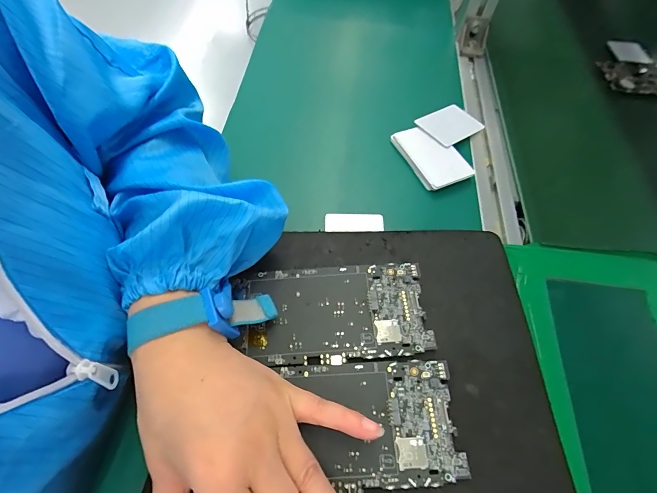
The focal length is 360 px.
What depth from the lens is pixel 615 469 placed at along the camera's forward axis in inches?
11.29

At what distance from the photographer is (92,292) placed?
20.4 cm

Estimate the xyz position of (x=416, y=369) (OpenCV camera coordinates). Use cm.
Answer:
(6.0, 8.3, 24.5)

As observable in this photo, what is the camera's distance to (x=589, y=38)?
2.387ft

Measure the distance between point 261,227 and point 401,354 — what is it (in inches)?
5.21

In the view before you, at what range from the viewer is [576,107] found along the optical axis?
0.57 m

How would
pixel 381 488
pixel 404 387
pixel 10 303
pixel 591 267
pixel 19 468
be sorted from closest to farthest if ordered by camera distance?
1. pixel 10 303
2. pixel 19 468
3. pixel 381 488
4. pixel 404 387
5. pixel 591 267

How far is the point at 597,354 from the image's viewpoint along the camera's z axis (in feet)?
1.01

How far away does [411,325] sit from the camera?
10.32 inches

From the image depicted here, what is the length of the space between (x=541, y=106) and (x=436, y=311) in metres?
0.51

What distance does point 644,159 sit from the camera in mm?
610

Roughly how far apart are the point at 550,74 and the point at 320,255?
0.50m

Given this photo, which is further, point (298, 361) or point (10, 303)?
point (298, 361)

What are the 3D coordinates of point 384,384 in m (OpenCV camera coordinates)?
(0.037, 0.092, 0.241)

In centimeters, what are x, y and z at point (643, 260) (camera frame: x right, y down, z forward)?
(30.3, 1.4, 34.8)

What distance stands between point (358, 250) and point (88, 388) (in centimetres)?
20.5

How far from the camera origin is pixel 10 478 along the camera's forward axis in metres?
0.17

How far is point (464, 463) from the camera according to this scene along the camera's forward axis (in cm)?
21.7

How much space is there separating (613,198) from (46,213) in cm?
82.8

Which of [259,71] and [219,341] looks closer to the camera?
[219,341]

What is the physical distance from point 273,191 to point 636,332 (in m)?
0.33

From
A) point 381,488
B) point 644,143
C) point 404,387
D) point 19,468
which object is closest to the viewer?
point 19,468

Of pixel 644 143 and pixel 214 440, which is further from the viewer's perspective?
pixel 644 143
